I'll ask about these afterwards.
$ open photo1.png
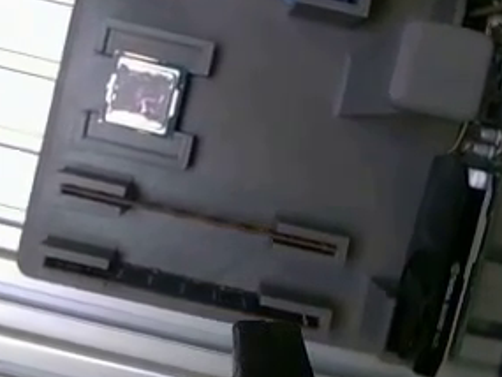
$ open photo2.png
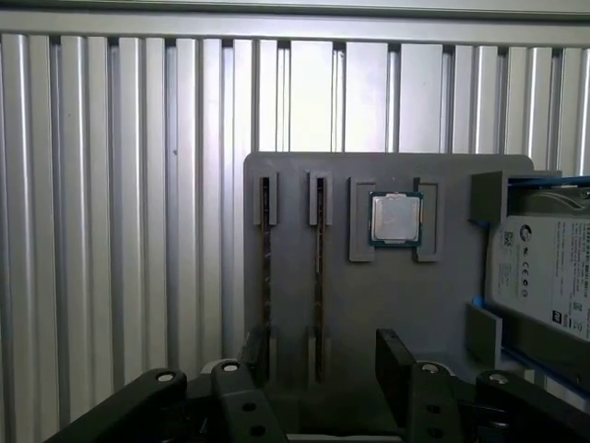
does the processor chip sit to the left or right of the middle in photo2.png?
Right.

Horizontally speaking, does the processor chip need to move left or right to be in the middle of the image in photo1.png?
Right.

